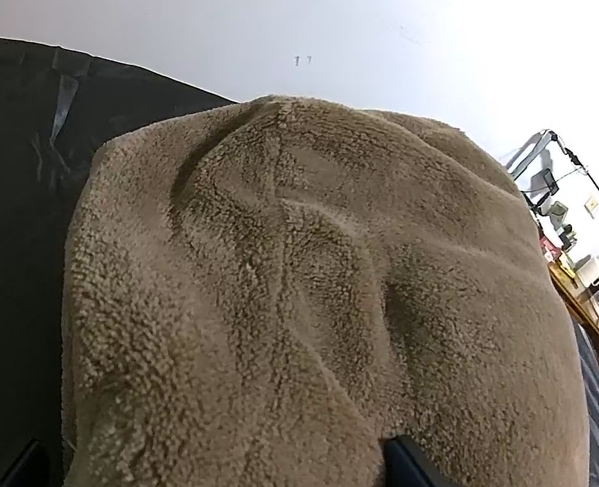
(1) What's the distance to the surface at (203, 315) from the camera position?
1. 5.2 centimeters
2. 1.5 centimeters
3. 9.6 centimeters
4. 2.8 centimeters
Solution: 3
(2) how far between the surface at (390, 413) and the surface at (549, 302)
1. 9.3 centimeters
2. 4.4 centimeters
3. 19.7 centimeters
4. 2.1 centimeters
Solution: 1
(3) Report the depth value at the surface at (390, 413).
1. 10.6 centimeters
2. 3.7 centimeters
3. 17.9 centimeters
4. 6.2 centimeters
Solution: 1
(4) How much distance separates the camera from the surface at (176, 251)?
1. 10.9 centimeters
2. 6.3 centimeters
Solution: 1
